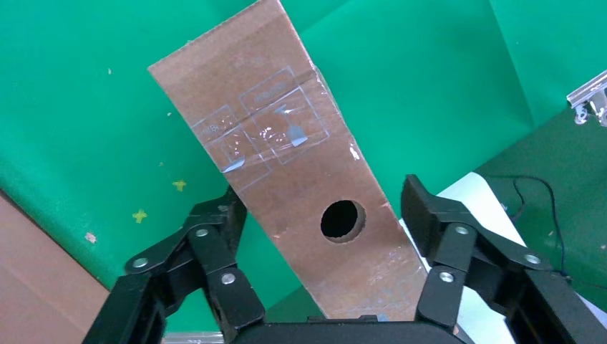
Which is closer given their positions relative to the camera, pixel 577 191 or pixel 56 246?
pixel 56 246

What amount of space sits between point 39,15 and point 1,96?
3.39 inches

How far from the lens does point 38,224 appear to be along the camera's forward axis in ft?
1.133

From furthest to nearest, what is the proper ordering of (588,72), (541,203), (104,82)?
(541,203) > (588,72) > (104,82)

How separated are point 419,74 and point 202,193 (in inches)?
11.66

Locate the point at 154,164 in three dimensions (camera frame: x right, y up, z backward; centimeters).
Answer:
(-16.6, 1.3, -34.5)

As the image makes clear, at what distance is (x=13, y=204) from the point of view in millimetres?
332

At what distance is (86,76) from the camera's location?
1.003 feet

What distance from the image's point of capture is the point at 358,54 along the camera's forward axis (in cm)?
35.2

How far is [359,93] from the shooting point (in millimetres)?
366

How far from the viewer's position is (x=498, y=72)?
1.291 feet

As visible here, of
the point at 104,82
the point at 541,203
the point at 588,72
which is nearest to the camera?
the point at 104,82

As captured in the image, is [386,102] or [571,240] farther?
[571,240]

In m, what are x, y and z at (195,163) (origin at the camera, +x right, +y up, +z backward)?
(-0.124, 0.015, -0.354)

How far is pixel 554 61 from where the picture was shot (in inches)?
15.89

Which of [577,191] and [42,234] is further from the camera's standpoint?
[577,191]

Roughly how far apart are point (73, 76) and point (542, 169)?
1484 millimetres

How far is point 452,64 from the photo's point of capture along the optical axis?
0.377 m

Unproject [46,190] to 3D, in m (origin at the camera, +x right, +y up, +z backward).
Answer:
(-0.277, -0.016, -0.330)

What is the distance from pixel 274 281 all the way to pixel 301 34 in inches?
12.28

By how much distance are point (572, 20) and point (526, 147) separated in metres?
0.931

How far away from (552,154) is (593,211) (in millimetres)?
406

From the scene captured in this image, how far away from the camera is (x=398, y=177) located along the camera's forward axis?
0.410 m
